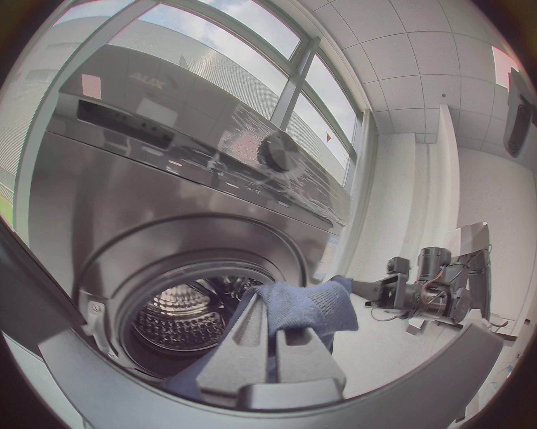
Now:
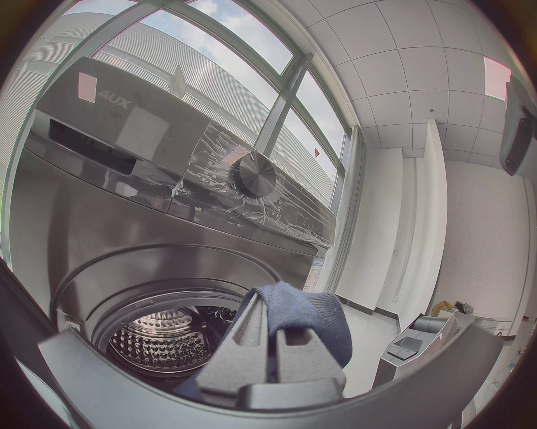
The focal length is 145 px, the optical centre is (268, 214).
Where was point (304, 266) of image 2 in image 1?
[321, 241]
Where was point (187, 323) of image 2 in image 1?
[205, 304]
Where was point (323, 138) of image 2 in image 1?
[334, 123]
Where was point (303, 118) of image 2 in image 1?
[314, 102]
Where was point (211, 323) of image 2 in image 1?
[228, 303]
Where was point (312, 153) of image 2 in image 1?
[323, 138]
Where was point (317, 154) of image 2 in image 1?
[329, 139]
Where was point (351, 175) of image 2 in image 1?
[363, 160]
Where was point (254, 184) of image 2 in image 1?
[281, 160]
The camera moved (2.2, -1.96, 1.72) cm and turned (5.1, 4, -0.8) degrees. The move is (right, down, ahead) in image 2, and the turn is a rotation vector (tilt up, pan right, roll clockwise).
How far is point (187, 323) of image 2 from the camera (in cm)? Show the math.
Same point in image 1: (205, 304)
Lens distortion: too large to triangulate
Estimated depth ≈ 42.9 cm
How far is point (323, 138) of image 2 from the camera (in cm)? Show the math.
Same point in image 1: (334, 123)
Lens distortion: too large to triangulate
Estimated depth ≈ 159.6 cm
